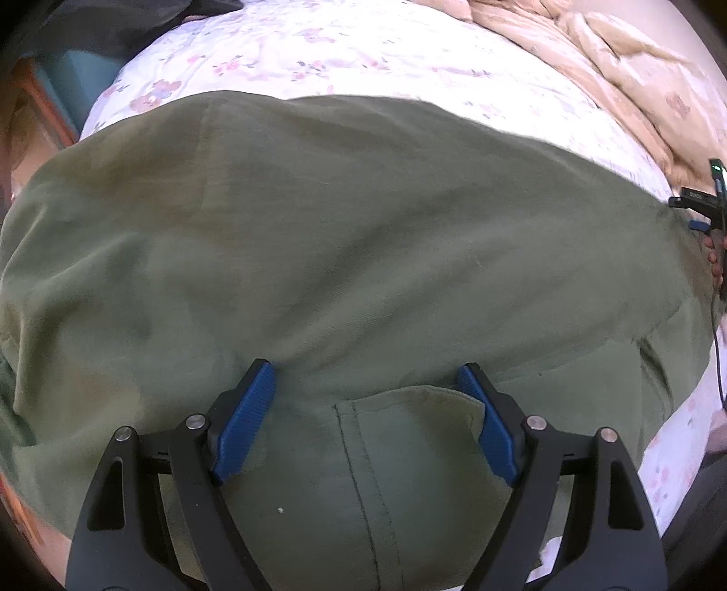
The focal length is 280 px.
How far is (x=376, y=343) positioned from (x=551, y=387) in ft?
0.327

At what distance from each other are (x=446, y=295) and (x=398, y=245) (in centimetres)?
3.3

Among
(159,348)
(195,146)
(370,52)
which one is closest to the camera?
(159,348)

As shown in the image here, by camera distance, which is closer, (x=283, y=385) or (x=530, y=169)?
(x=283, y=385)

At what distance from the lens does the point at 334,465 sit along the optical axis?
0.330 feet

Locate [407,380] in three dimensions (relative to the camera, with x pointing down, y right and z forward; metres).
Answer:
(0.038, 0.019, 0.116)

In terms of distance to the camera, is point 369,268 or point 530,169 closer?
point 369,268

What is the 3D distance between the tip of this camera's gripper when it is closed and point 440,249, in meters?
0.067

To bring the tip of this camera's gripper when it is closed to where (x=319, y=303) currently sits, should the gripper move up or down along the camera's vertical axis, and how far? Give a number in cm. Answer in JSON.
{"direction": "up", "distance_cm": 3.0}

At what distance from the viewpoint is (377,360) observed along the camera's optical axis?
11.8cm

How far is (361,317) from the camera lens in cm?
11.9

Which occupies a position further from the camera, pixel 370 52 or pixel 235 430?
pixel 370 52

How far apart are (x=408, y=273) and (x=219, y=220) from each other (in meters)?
0.097

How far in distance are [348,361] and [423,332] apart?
0.117 feet

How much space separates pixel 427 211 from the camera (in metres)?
0.138

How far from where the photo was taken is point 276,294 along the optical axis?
12.0 centimetres

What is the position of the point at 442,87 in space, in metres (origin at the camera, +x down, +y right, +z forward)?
(-0.233, 0.088, 0.247)

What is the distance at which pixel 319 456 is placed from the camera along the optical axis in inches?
4.01

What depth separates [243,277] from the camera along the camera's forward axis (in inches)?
4.71

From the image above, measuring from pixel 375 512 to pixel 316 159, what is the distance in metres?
0.172

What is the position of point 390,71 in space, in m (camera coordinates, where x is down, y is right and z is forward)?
(-0.254, 0.030, 0.248)

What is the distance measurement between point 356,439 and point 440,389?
0.041 m

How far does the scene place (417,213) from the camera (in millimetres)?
137

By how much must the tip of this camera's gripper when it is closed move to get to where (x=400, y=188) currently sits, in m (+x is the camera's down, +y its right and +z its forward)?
(-0.088, 0.019, 0.007)

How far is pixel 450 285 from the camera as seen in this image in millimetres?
128

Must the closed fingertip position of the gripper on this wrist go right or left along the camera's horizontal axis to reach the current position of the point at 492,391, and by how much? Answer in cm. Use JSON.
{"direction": "right", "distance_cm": 4.7}

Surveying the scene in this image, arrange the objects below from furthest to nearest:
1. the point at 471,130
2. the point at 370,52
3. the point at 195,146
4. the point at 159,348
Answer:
the point at 370,52 > the point at 471,130 > the point at 195,146 > the point at 159,348
